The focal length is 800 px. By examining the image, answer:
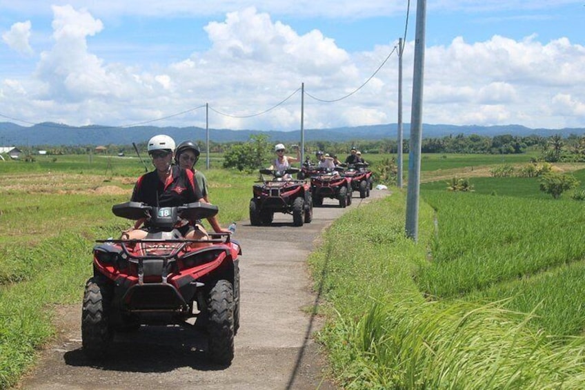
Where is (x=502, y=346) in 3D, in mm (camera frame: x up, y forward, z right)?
(-1062, 5609, 1470)

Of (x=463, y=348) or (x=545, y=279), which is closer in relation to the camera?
(x=463, y=348)

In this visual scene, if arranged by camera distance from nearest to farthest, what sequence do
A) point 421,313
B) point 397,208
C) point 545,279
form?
point 421,313, point 545,279, point 397,208

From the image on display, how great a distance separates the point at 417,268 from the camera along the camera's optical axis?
12.2 metres

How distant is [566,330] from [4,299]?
6.23 m

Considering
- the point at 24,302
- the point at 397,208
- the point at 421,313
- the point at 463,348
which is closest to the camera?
the point at 463,348

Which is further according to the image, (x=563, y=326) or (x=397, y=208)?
(x=397, y=208)

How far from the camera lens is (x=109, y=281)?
23.9ft

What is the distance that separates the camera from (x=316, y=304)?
9.61m

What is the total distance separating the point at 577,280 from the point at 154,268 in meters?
7.48

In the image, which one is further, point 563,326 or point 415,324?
point 563,326

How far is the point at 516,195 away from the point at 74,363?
46.7m

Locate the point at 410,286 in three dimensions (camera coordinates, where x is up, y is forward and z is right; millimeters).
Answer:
(-1100, 9688, 1421)

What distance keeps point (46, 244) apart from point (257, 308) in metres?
5.56

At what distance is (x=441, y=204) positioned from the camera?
29.1 metres

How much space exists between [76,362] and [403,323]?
2.87 m

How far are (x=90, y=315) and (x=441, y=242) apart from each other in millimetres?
10501

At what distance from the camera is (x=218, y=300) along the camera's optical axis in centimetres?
695

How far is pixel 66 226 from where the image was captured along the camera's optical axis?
18078mm

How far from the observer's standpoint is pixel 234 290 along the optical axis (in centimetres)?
769

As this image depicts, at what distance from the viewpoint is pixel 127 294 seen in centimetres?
685

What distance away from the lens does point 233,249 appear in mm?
7707

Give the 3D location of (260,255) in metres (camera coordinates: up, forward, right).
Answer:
(-1.05, 13.99, -0.56)
